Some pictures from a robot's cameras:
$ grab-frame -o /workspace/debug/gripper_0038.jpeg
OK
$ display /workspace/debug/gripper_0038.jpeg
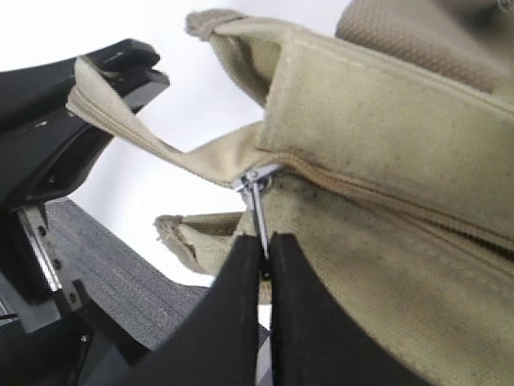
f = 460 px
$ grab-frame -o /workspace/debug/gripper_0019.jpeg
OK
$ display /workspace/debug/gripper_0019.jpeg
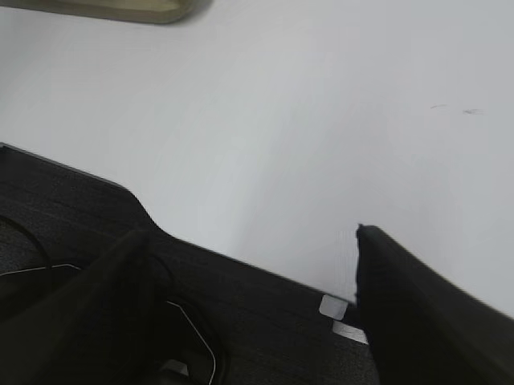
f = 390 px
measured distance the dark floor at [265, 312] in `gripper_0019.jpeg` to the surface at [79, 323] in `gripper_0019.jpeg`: 1.06 m.
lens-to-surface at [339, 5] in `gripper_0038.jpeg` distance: 0.34 m.
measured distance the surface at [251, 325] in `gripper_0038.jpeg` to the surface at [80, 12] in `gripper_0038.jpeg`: 0.52 m.
